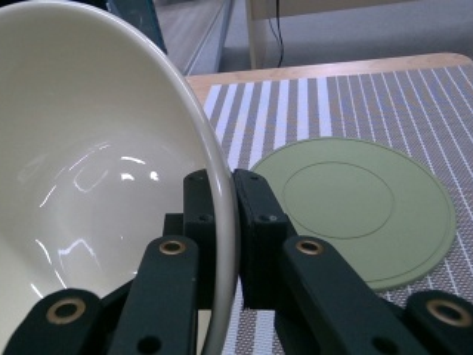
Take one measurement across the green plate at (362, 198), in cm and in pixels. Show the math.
Actual size ≈ 15.6 cm
Edge pixels: (286, 144), (441, 259)
Size in the image = √((441 - 286)² + (259 - 144)²) = 193 px
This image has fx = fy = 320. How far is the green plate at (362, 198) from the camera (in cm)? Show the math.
Distance = focal length · actual size / size in the image = 320 · 15.6 / 193 = 25.9 cm
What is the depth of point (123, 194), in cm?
16.2
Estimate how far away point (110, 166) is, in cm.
16.5
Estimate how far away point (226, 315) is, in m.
0.073
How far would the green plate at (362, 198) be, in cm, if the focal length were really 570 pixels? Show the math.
Distance = focal length · actual size / size in the image = 570 · 15.6 / 193 = 46.1 cm
